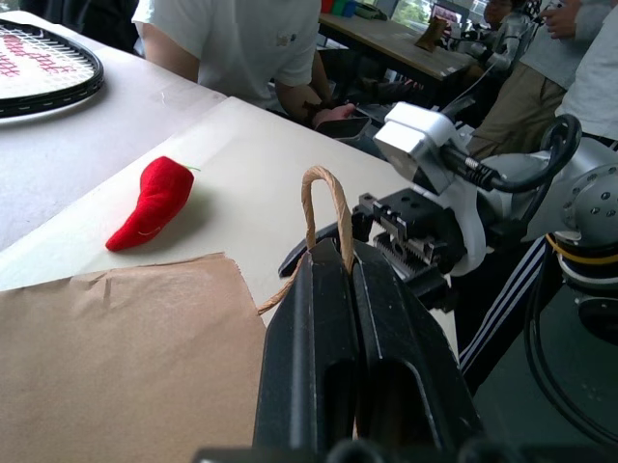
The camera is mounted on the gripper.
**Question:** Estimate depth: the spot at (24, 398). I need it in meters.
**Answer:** 0.204 meters

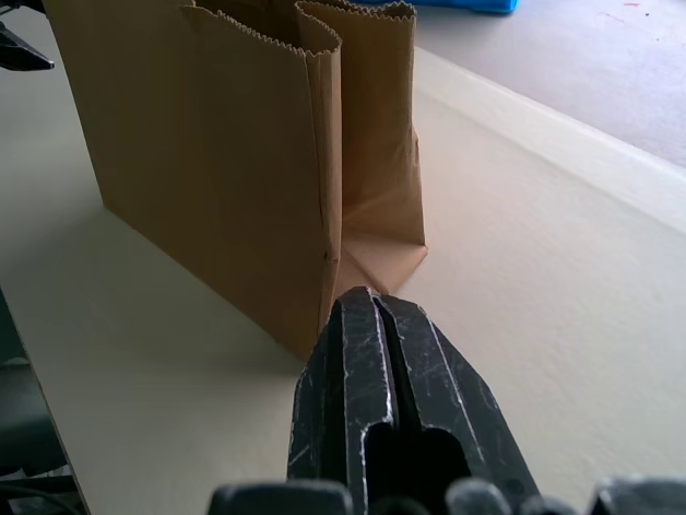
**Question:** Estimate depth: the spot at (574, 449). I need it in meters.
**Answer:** 0.158 meters

